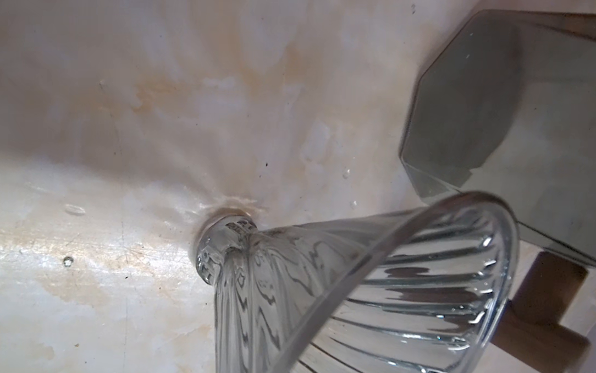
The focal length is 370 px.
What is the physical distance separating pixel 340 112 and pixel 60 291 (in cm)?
13.2

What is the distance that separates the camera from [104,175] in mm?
117

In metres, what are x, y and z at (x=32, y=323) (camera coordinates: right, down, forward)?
(-0.098, 0.047, 0.117)

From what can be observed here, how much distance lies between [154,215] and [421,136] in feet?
0.423

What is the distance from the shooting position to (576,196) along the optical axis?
0.476 ft

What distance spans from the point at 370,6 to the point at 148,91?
0.306ft

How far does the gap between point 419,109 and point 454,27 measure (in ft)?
0.118

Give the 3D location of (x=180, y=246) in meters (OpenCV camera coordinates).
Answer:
(-0.049, 0.023, 0.144)

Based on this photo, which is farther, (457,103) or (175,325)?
(457,103)

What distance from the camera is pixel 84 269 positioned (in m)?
0.123

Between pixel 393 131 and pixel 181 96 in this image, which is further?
pixel 393 131

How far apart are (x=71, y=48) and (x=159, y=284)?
0.289 feet

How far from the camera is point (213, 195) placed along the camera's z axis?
0.145 metres

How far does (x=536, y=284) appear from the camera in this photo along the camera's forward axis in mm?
167

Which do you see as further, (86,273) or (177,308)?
(177,308)

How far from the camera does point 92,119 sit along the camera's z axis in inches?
4.30

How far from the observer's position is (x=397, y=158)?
0.668 feet

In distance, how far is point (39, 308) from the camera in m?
0.117

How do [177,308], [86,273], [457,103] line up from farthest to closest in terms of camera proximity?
[457,103], [177,308], [86,273]

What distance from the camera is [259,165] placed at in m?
0.154

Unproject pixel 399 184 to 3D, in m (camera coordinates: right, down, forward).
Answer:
(0.051, 0.000, 0.213)

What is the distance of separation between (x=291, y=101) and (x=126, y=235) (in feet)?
0.266

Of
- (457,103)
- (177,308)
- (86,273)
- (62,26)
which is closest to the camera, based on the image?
(62,26)
